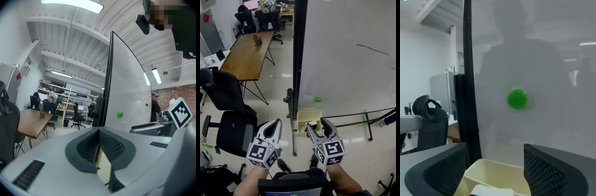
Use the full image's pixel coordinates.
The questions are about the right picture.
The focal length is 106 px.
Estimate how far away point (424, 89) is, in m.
2.17
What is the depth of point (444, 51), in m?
2.61
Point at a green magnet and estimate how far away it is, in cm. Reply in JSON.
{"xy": [516, 99], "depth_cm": 15.1}
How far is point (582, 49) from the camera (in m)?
0.12
